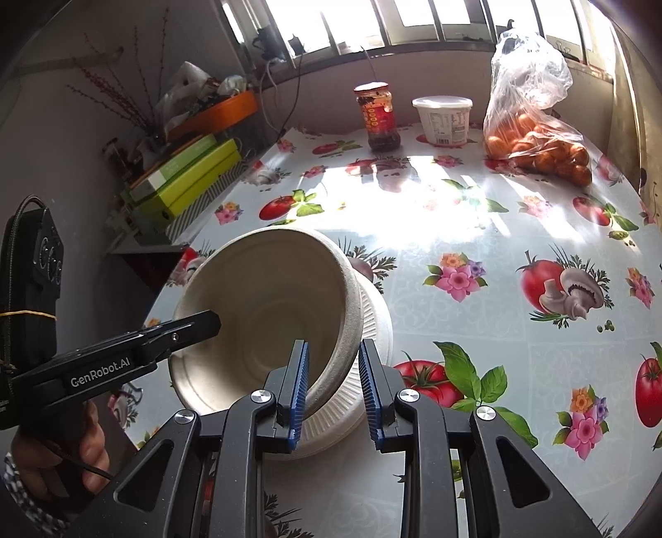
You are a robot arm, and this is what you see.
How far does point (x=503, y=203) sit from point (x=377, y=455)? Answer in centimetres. My estimate is 30.9 cm.
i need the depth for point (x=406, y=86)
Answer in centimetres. 48.6 cm, roughly.
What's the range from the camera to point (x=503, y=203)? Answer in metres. Its depth is about 0.257 m.
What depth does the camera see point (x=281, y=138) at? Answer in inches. It's about 22.1 in away.
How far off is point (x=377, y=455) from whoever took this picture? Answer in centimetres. The camera is 14.0 cm from point (x=377, y=455).
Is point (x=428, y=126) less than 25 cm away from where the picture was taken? nope
